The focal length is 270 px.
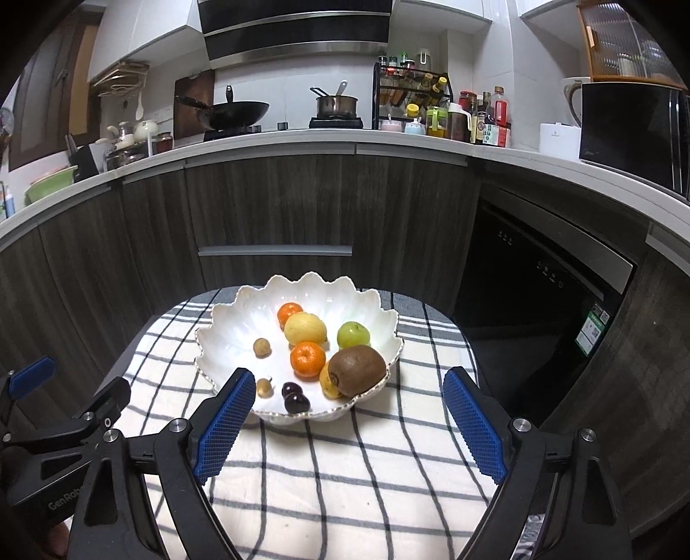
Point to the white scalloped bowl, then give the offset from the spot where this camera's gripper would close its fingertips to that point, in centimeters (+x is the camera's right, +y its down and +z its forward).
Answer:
[241, 319], offset (-17.7, 0.1, 28.1)

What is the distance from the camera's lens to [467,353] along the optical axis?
15.86 inches

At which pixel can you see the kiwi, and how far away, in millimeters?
(357, 369), 270 millimeters

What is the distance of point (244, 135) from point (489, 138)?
79.6 cm

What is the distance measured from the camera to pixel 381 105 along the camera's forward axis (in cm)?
101.0

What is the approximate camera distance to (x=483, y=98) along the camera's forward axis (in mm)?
701

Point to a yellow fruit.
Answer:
(327, 384)

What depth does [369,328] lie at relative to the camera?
16.00 inches

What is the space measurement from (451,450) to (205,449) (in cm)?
29.2

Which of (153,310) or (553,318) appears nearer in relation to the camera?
(553,318)

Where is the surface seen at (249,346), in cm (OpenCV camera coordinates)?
(-15.7, 7.8, 39.6)

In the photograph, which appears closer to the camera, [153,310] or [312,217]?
[312,217]

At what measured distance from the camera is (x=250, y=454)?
253mm

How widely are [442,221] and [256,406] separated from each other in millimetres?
788

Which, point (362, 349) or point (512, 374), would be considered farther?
point (512, 374)

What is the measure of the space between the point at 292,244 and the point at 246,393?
833mm

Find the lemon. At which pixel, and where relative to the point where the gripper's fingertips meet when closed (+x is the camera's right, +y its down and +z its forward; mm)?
(305,328), offset (-63, 9, 241)

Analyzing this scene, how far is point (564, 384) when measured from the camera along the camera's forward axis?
35.9 cm

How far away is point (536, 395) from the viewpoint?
446 mm

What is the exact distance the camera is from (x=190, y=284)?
3.196 feet

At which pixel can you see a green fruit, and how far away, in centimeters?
(353, 335), 36.7 centimeters

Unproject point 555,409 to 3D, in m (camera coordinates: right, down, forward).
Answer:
(0.408, 0.222, 0.371)

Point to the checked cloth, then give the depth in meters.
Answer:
[327, 482], 0.233 meters
